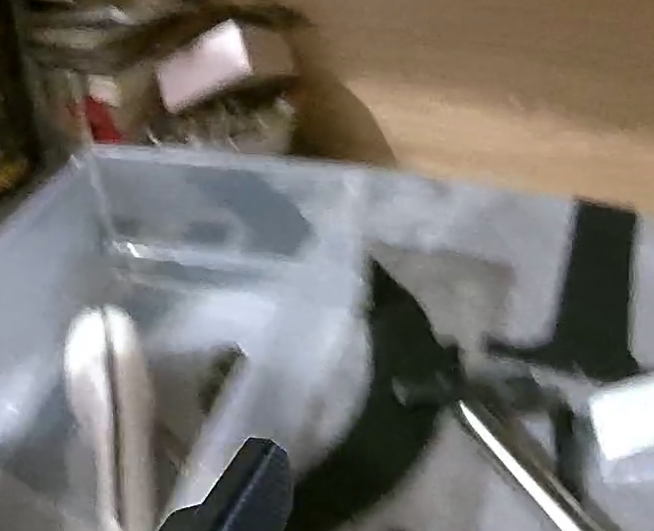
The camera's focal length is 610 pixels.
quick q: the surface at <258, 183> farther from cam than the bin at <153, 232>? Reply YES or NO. NO.
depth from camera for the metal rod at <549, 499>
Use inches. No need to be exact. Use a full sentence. The depth of the metal rod at <549, 499> is 8 inches.
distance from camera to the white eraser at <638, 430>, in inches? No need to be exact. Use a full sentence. The range from the camera to the white eraser at <638, 430> is 8 inches.
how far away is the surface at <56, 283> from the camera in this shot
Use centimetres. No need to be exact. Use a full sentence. From the viewpoint of this photo, the surface at <56, 283> is 31 centimetres away.
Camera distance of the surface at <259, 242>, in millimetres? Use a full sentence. In this image, the depth of the surface at <259, 242> is roughly 314 millimetres.
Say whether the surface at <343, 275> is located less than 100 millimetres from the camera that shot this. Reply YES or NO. NO.
